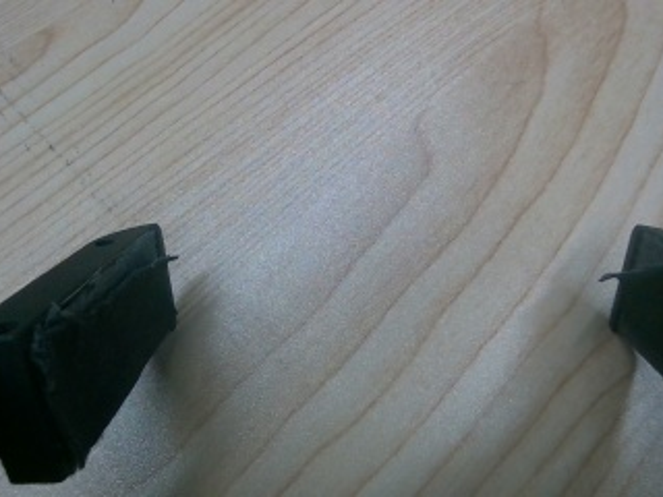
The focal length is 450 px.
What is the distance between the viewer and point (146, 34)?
0.130 meters

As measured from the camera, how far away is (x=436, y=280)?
98 mm

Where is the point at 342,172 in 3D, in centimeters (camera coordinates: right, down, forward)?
(0.3, -1.8, 10.9)

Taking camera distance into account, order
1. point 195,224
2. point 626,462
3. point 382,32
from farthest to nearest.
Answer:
point 382,32, point 195,224, point 626,462

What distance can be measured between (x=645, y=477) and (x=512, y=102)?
0.090 m

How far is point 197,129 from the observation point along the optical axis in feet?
0.381

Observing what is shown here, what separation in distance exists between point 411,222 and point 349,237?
0.015 meters

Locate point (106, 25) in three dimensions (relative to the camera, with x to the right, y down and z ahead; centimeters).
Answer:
(-6.4, -6.4, 13.2)

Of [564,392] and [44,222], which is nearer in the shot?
[564,392]

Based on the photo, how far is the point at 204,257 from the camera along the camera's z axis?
0.103 m

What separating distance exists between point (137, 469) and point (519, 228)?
94 millimetres

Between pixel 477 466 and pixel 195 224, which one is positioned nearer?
pixel 477 466

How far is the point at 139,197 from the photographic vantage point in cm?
10.9

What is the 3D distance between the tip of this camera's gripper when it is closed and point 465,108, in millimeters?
43

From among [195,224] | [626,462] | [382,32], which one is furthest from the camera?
[382,32]

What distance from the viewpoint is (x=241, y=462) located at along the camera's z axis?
0.086m

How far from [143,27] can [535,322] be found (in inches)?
5.13

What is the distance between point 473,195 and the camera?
0.345 ft

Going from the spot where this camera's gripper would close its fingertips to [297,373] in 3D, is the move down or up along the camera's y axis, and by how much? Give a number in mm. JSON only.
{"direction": "down", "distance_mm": 23}

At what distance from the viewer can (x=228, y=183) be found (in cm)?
11.0

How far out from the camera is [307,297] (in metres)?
0.098

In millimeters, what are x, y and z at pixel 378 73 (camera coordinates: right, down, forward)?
(13, -47, 121)

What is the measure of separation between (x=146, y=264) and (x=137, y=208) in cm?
3.5

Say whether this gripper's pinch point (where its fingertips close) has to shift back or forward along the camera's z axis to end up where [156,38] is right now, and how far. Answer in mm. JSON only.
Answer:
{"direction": "forward", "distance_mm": 18}

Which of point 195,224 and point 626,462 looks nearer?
point 626,462

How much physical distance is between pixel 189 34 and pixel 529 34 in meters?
0.097

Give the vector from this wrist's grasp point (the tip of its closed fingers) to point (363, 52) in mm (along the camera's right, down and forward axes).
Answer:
(-8, -56, 13)
